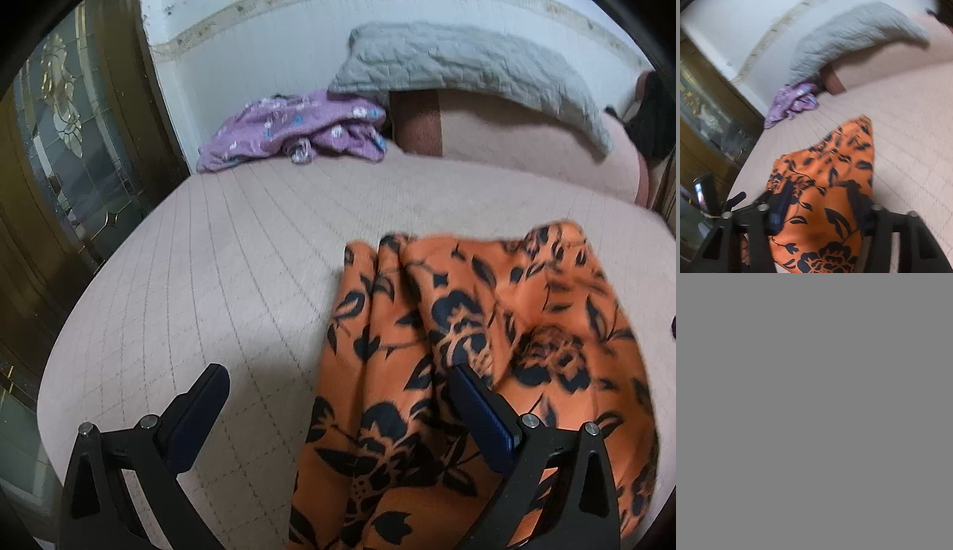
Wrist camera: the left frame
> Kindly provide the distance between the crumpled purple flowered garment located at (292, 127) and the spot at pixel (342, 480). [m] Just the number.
0.51
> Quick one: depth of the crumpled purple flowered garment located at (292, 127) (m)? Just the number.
0.41
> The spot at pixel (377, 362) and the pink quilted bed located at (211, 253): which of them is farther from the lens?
pink quilted bed located at (211, 253)
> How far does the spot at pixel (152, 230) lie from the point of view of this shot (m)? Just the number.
0.39
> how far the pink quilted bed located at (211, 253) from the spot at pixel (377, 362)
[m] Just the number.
0.26
